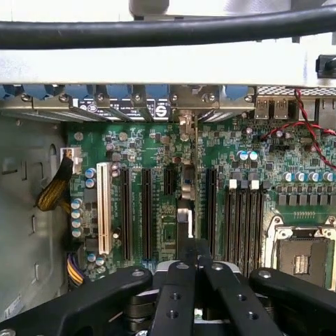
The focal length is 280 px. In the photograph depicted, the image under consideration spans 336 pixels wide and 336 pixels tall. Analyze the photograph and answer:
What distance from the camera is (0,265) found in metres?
0.17

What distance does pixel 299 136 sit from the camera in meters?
0.26

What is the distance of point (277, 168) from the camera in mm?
266

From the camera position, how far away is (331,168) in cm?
26.7

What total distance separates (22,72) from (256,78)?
3.62 inches

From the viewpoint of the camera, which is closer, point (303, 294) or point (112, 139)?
point (303, 294)

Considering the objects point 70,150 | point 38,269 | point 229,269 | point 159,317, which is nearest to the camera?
point 159,317

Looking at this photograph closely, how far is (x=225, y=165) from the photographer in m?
0.27

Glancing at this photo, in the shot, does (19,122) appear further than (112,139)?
No

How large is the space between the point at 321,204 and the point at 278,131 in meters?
0.08

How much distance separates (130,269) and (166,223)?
6.53 inches

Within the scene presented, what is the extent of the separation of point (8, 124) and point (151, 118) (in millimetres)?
110

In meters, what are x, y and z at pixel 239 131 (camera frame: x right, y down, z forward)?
(0.068, -0.034, 0.263)

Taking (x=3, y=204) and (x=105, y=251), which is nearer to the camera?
(x=3, y=204)

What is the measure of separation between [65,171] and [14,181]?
3.5cm

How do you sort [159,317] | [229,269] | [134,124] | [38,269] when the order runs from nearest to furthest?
[159,317] < [229,269] < [38,269] < [134,124]

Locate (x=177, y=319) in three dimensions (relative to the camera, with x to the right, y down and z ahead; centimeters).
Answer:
(0.3, 4.1, 7.4)

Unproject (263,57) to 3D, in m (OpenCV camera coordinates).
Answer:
(0.038, -0.044, 0.109)

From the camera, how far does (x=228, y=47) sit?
0.11m

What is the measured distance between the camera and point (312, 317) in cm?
8.8

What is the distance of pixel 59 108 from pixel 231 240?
0.20m

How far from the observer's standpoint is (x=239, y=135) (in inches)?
10.37

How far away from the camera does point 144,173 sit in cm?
25.8
